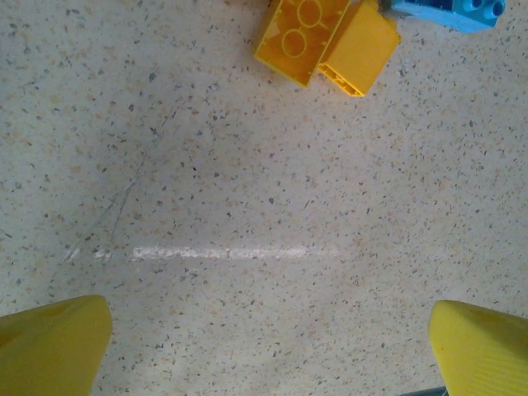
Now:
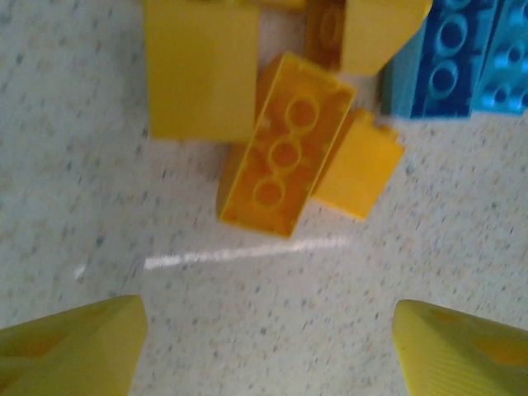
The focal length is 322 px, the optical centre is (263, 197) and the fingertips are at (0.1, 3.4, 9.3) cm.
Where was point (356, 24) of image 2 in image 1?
out of view
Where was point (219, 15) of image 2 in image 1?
out of view
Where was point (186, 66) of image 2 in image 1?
out of view
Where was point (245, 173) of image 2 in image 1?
[278, 21]
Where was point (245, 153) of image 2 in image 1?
[280, 2]
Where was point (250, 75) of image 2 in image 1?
out of view
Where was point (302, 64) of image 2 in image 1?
out of view
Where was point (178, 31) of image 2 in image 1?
out of view
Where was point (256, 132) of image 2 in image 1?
out of view
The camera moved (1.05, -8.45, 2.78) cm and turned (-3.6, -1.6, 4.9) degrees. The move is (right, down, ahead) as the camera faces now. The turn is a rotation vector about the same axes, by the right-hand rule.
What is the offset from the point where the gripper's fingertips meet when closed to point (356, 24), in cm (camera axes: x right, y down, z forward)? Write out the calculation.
Match in image 1: out of view, so can't triangulate
Estimated depth: about 9.9 cm
Right of the camera = (x - centre x) * depth / focal length = (356 - 263) * 9.9 / 322 = 2.9 cm
Down from the camera = (y - centre y) * depth / focal length = (24 - 197) * 9.9 / 322 = -5.3 cm
Offset = (right, down, depth) - fingertips = (2.9, -5.3, 9.9) - (0.1, 3.4, 9.3) = (2.8, -8.7, 0.6) cm
Is that point where the fingertips would close? no
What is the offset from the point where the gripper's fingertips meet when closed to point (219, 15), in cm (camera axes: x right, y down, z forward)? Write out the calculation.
Match in image 1: out of view, so can't triangulate
Estimated depth: about 8.7 cm
Right of the camera = (x - centre x) * depth / focal length = (219 - 263) * 8.7 / 322 = -1.2 cm
Down from the camera = (y - centre y) * depth / focal length = (15 - 197) * 8.7 / 322 = -4.9 cm
Offset = (right, down, depth) - fingertips = (-1.2, -4.9, 8.7) - (0.1, 3.4, 9.3) = (-1.3, -8.3, -0.6) cm
Is that point where the fingertips would close? no
